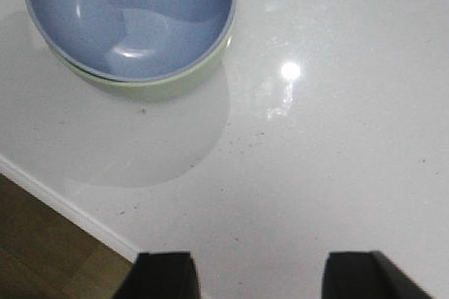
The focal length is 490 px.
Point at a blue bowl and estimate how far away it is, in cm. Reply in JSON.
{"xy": [134, 6], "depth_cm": 38.2}
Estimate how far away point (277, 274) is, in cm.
32.2
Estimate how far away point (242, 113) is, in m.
0.366
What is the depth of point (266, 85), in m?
0.376
